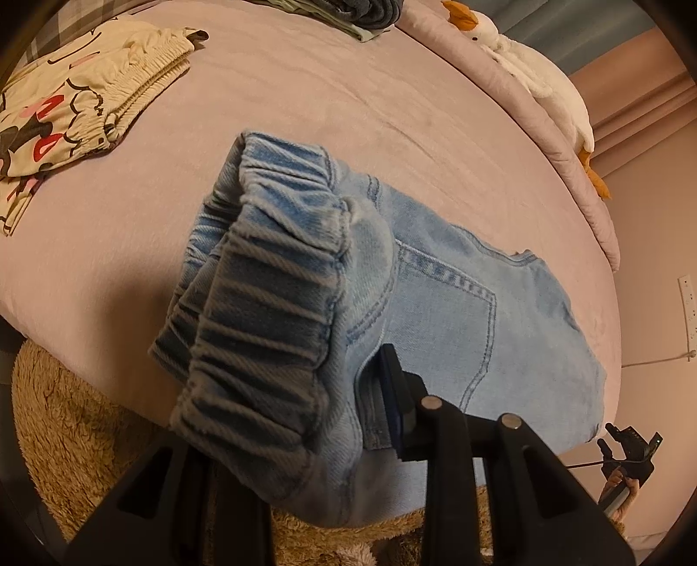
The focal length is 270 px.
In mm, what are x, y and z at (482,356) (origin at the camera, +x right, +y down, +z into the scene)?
(97, 53, 173)

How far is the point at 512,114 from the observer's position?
1.465 feet

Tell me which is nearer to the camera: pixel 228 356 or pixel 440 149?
pixel 228 356

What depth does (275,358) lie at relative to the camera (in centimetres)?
6.8

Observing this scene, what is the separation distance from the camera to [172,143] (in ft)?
0.371

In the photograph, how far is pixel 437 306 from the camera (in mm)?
160

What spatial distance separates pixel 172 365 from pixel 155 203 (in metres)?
0.079

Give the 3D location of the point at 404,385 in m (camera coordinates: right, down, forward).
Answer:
(0.018, 0.034, 0.082)

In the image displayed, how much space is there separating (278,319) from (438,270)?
12.4cm

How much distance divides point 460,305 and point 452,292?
0.038 ft

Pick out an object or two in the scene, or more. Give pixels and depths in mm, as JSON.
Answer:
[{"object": "jeans", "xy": [457, 314], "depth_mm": 167}]

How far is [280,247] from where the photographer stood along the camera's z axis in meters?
0.073

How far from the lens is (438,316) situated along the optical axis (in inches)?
6.26

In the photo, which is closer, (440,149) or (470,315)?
(470,315)

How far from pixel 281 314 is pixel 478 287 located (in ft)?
0.528

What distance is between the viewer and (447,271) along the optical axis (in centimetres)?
17.0

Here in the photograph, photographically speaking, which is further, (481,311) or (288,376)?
(481,311)

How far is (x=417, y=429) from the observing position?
66 mm
